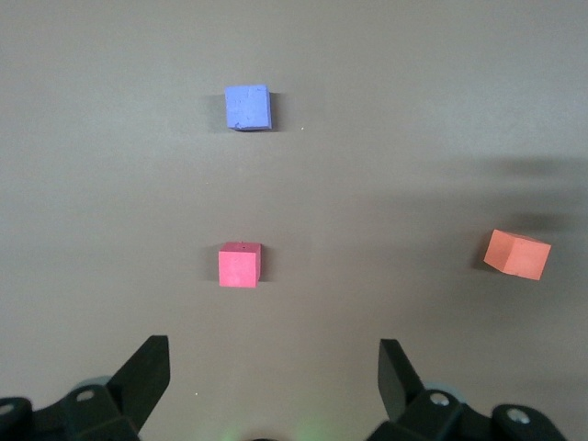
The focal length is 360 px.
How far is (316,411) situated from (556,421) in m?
0.46

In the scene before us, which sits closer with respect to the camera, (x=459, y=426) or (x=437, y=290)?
(x=459, y=426)

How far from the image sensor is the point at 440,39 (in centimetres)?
55.3

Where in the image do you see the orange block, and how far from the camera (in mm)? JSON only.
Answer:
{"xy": [517, 254], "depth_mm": 557}

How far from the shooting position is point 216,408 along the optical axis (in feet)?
2.25

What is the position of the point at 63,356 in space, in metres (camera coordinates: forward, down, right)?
(0.669, 0.250, -0.442)

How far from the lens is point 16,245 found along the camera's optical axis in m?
0.63

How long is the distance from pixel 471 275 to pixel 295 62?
0.47m

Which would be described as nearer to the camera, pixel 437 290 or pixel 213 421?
pixel 437 290

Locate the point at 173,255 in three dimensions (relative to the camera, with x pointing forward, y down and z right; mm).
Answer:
(628, 55, -218)

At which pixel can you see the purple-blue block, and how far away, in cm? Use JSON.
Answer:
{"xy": [248, 108], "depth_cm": 52.1}

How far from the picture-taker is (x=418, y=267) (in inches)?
24.62

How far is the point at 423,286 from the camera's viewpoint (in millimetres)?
631

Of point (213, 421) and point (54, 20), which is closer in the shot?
point (54, 20)

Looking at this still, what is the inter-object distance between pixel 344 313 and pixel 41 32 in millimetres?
680

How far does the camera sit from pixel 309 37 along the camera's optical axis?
55.6cm

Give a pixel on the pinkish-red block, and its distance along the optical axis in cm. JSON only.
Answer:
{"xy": [240, 265], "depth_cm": 56.6}

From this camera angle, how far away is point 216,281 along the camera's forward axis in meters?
0.64

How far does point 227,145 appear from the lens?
59.0 centimetres

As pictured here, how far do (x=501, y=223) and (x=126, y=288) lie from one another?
2.203ft
